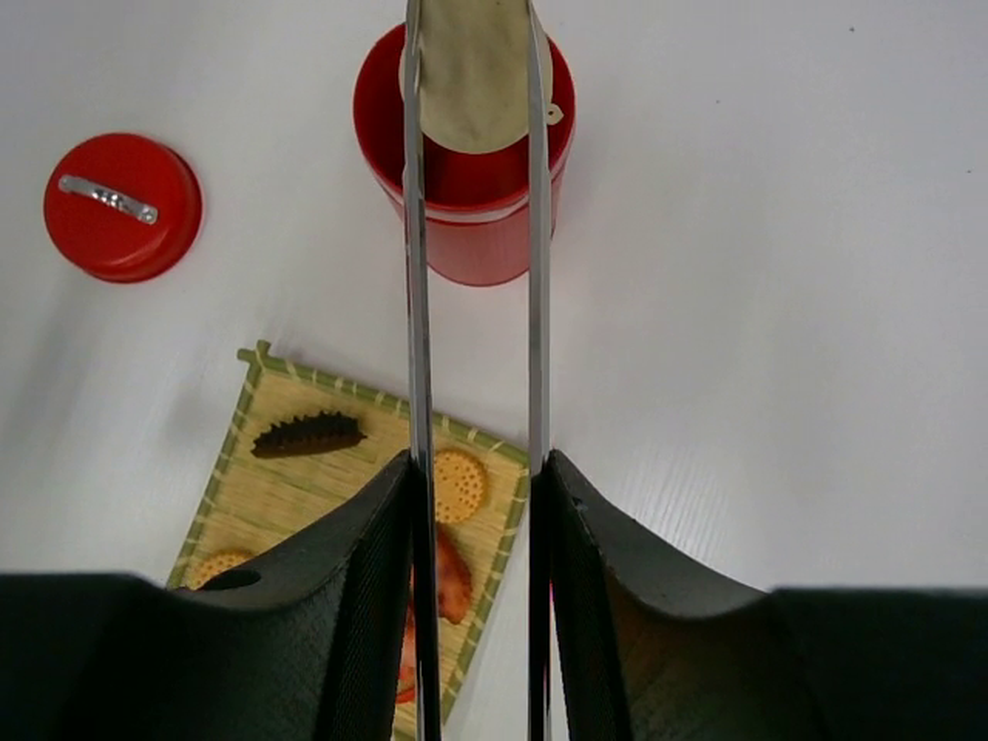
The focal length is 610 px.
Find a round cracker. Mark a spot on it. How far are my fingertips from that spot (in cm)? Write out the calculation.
Where the fingertips would meet: at (478, 458), depth ≈ 14.9 cm
Round cracker: at (460, 477), depth ≈ 39.8 cm
Ahead = object depth − fingertip depth = 39.8 − 14.9 = 24.9 cm
Right of the fingertips ≈ -1.8 cm
Down from the fingertips ≈ 4.7 cm
Total distance = √(ahead² + right² + down²) = √(24.9² + (-1.8)² + 4.7²) = 25.4 cm
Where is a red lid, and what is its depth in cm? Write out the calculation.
Location: (121, 196)
Edges: (56, 167), (188, 246)
Span in the image = √((188 − 56)² + (246 − 167)²) = 154 px
Physical span ≈ 10.8 cm
Depth = focal length × physical span / span in the image = 610 × 10.8 / 154 = 42.8 cm
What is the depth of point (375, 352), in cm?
42.9
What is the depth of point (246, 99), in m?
0.450
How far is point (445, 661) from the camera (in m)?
0.398
